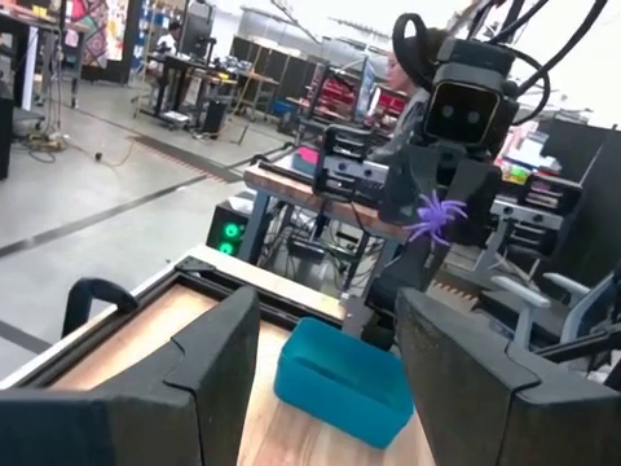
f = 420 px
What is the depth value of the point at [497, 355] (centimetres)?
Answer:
7.0 centimetres
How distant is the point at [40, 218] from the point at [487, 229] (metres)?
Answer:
2.832 metres
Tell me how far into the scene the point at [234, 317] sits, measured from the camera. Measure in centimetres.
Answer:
8.4 centimetres
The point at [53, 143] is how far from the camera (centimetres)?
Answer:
361.8 centimetres
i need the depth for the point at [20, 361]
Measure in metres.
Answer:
1.487 metres
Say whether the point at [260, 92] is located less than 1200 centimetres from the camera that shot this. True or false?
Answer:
true
